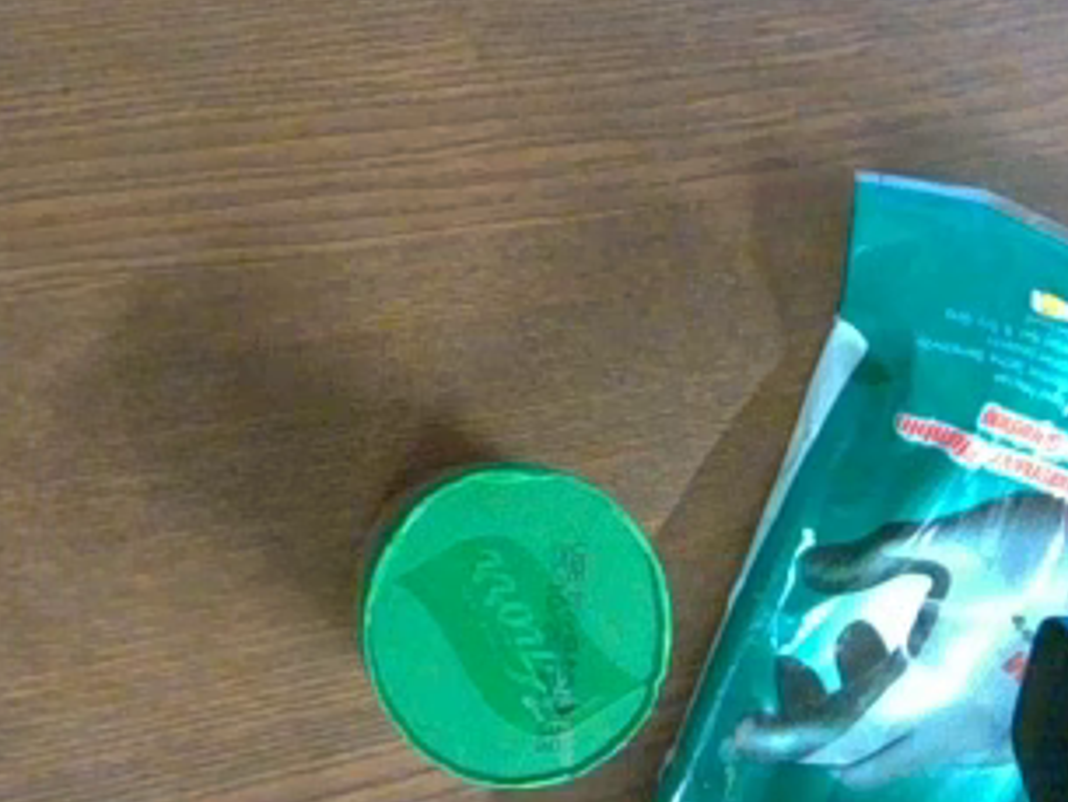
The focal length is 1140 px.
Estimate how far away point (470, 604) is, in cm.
24.3
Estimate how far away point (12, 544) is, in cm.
30.9
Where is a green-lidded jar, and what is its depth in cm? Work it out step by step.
Pixel: (512, 590)
Edges: (516, 467), (516, 786)
Apparent size = 786 − 467 = 319 px
True size ≈ 6.7 cm
Distance from the camera = focal length × true size / apparent size = 1140 × 6.7 / 319 = 23.9 cm
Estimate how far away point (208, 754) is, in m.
0.305
